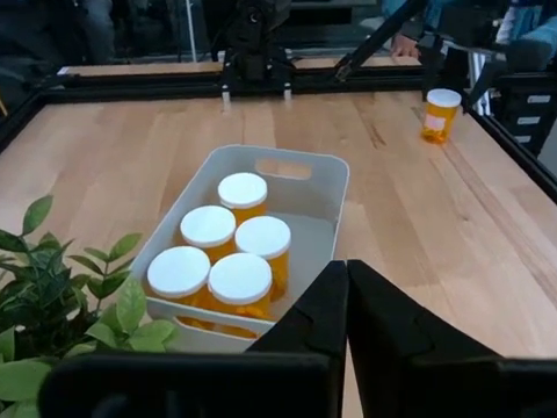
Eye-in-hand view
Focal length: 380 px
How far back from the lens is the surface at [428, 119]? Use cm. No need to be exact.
That's 50 centimeters.

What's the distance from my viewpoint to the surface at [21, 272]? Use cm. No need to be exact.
Estimated at 20 centimeters.

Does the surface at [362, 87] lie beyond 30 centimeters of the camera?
Yep.

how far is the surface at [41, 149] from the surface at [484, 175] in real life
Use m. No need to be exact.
Around 0.57 meters, point to point.

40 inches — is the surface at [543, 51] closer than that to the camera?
Yep.

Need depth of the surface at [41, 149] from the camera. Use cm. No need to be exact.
About 51 centimeters.

